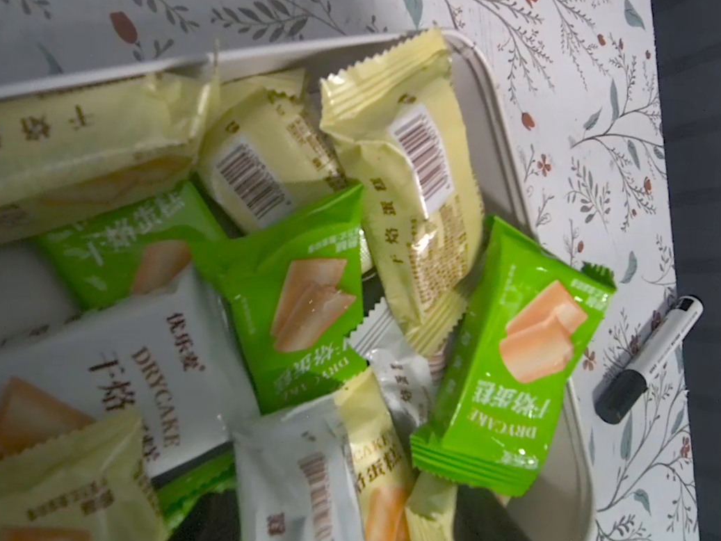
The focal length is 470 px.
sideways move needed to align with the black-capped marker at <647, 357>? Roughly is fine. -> right: 20 cm
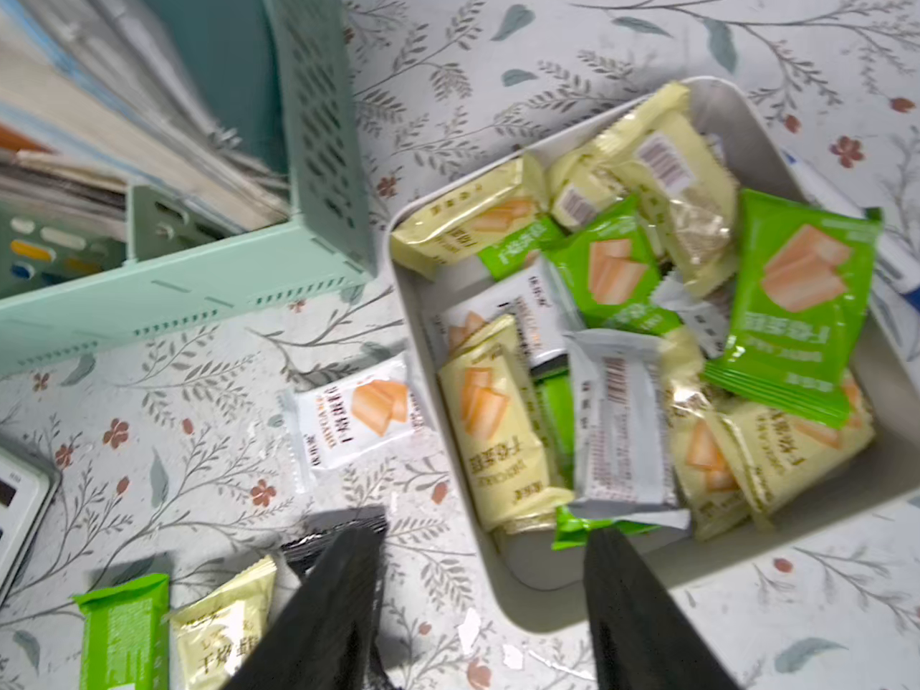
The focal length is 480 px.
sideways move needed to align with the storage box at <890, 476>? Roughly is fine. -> right: 16 cm
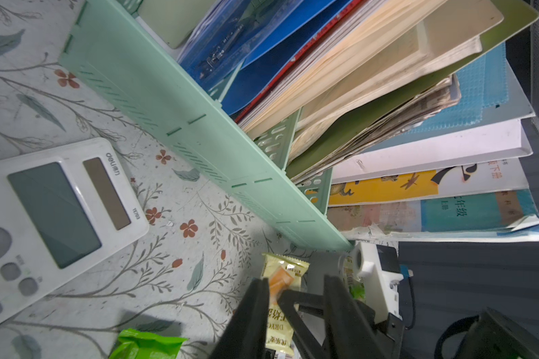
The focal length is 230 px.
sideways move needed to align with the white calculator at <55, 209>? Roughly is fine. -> left: 15 cm
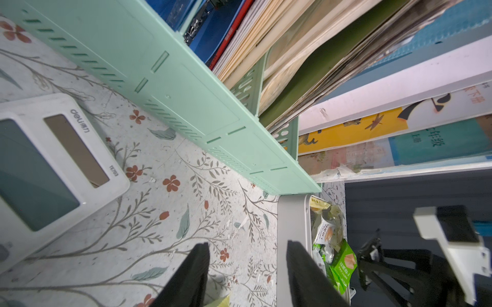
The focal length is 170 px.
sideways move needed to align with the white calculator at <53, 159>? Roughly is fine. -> left: 12 cm
